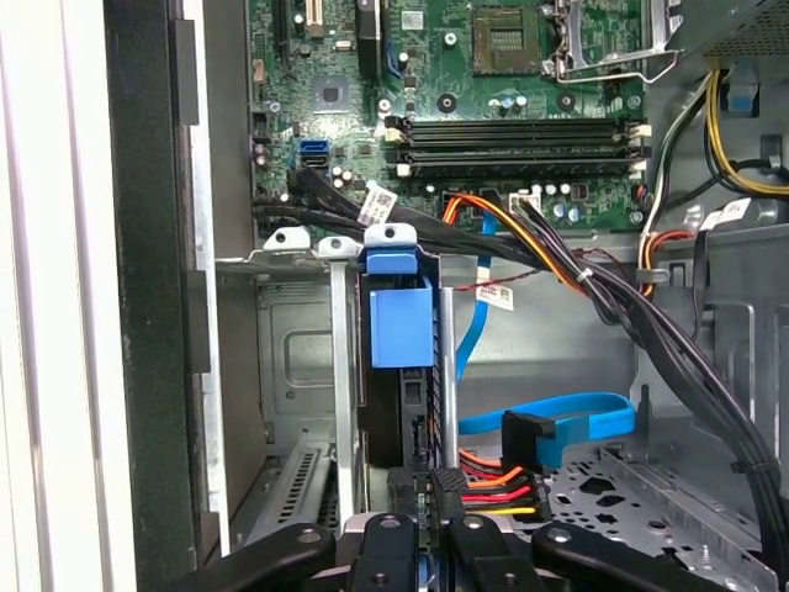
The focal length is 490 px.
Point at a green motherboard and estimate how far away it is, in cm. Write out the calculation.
Position in the image: (461, 62)
Edges: (252, 111), (642, 116)
Apparent span = √((642 − 252)² + (116 − 111)²) = 390 px
Actual span ≈ 24.4 cm
Depth = focal length × actual span ÷ apparent span = 490 × 24.4 ÷ 390 = 30.7 cm
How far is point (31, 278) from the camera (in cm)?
31.5
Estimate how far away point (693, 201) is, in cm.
31.8
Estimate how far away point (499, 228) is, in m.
0.271
